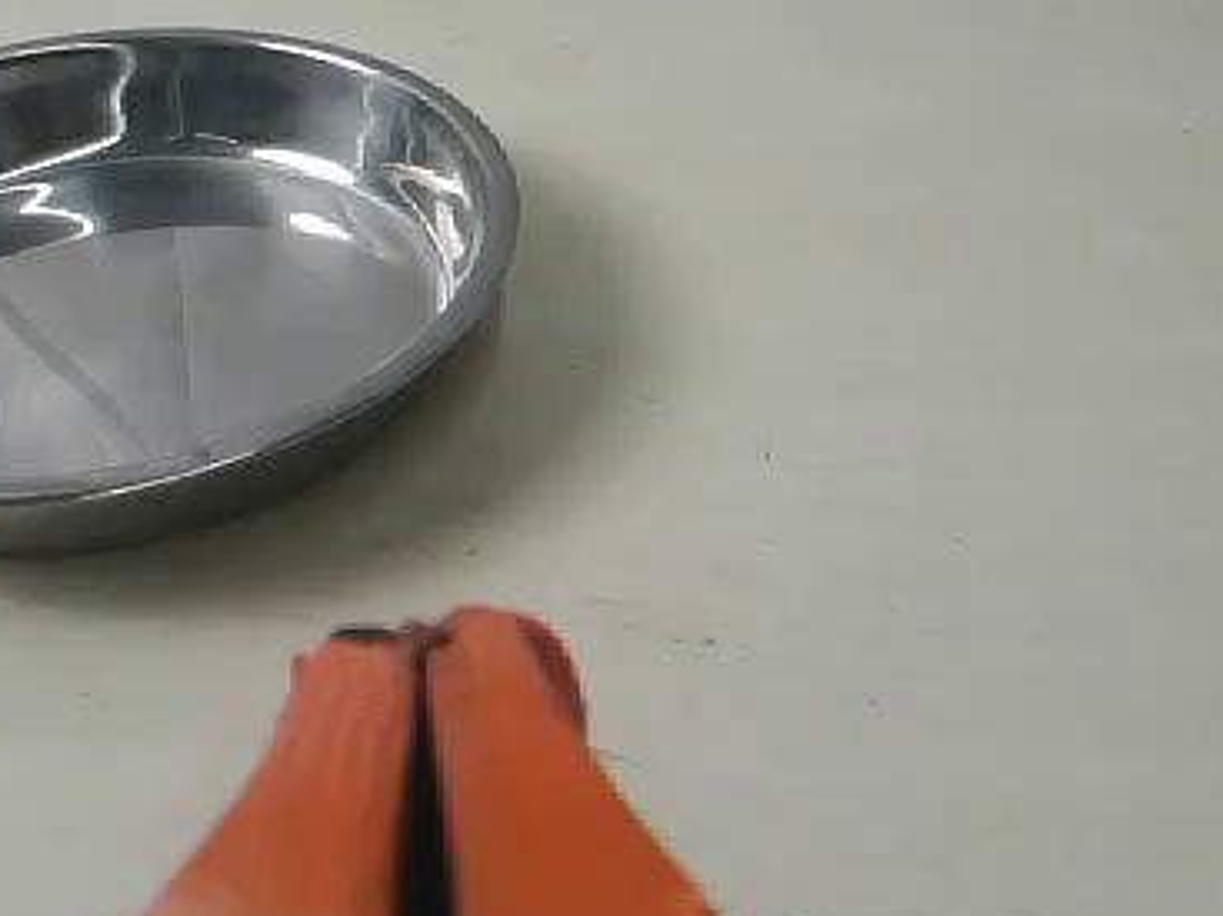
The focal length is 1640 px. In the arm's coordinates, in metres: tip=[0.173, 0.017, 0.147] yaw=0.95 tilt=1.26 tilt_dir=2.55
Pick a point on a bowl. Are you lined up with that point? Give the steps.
Bowl: at (88, 271)
Where the gripper would land if lowered vertically: below the image
Offset right in the image ≈ -0.114 m
Offset up in the image ≈ 0.325 m
Image right, in the arm's axes = (cos(yaw), sin(yaw)) = (cos(0.95), sin(0.95)) = (0.582, 0.813)
Image up, in the arm's axes = (-sin(yaw), cos(yaw)) = (-0.813, 0.582)
Move = offset right · image right + offset up · image up = -0.114 · (0.582, 0.813) + 0.325 · (-0.813, 0.582) = (-0.331, 0.096) m
Goal = tip + move = (0.173, 0.017) + (-0.331, 0.096) = (-0.158, 0.113) m
Distance to move = √((-0.331)² + 0.096²) = 0.345 m
Lined up (within 0.02 m)? 0.345 ≥ 0.02, so no
